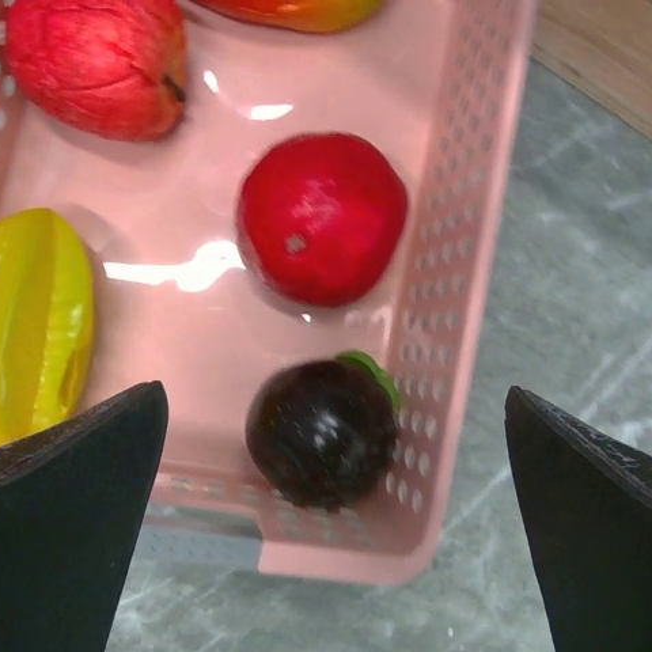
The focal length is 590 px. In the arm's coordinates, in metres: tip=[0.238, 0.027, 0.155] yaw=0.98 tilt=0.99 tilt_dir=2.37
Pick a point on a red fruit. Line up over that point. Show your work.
Red fruit: at (94, 53)
Spot straight below the gripper: (286, 390)
Offset right in the picture ≈ -0.076 m
Offset up in the picture ≈ 0.125 m
Picture right, in the arm's axes = (cos(yaw), sin(yaw)) = (cos(0.98), sin(0.98)) = (0.557, 0.830)
Picture up, in the arm's axes = (-sin(yaw), cos(yaw)) = (-0.830, 0.557)
Move = offset right × picture right + offset up × picture up = -0.076 × (0.557, 0.830) + 0.125 × (-0.830, 0.557) = (-0.146, 0.007) m
Goal = tip + move = (0.238, 0.027) + (-0.146, 0.007) = (0.092, 0.034) m
Length of the move = √((-0.146)² + 0.007²) = 0.146 m
Lined up before moving (within 0.02 m)? 0.146 ≥ 0.02, so no
